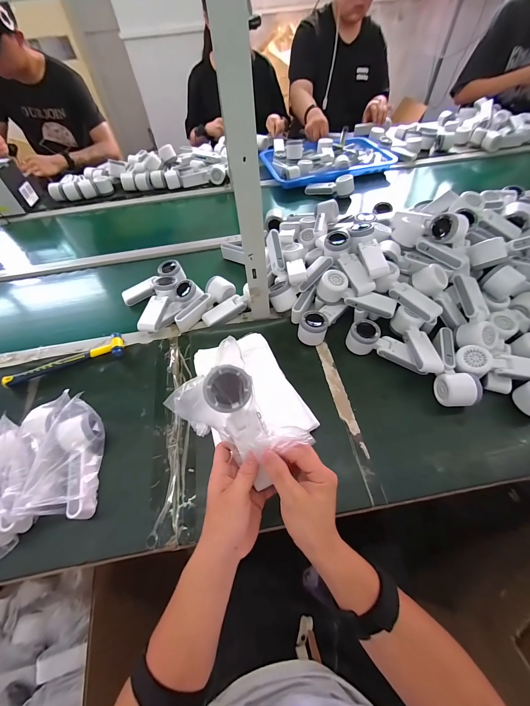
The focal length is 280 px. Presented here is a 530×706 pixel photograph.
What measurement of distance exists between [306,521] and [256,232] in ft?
1.411

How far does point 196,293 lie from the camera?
2.188 feet

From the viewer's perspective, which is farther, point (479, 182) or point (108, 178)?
point (479, 182)

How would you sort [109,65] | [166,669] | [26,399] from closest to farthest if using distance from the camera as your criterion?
[166,669] < [26,399] < [109,65]

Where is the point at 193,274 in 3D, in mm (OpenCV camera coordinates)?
(-229, -249, 891)

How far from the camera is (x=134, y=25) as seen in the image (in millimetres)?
1543

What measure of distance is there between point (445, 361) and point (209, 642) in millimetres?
546

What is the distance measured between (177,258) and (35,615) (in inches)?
35.94

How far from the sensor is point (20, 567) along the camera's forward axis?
1.384 feet

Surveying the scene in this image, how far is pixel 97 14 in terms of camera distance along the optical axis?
5.610 ft

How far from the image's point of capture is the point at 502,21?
119.3cm

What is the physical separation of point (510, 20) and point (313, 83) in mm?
834

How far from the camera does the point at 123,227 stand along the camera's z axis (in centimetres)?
160.0

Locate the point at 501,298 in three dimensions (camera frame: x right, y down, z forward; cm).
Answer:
(49.4, -11.4, 58.2)

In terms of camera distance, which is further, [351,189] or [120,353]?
[351,189]

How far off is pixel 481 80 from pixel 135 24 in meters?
1.806

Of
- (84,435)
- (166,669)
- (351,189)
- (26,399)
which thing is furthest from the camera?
(351,189)

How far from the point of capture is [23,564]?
0.424 metres

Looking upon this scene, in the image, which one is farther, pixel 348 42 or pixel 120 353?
pixel 348 42

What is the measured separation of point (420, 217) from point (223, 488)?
0.684 meters

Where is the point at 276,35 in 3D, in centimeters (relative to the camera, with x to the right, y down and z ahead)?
(8.0, -221.8, 195.1)

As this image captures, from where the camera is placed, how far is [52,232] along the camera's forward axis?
1137 millimetres

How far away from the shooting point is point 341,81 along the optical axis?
144.6cm
